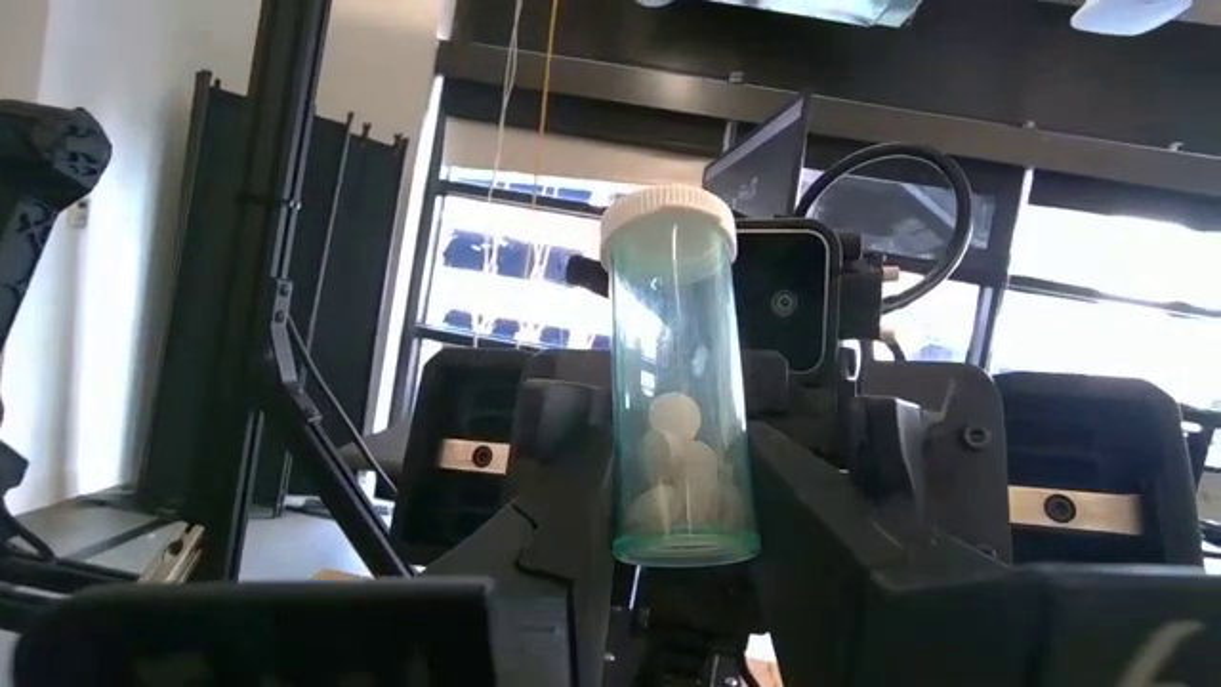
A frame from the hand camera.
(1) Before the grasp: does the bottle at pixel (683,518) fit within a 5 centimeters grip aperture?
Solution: yes
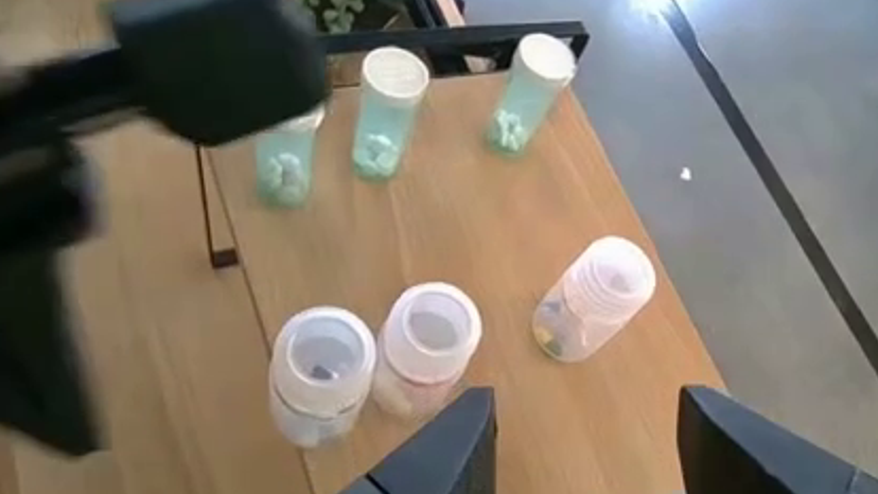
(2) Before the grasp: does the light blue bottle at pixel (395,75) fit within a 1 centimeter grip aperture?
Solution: no
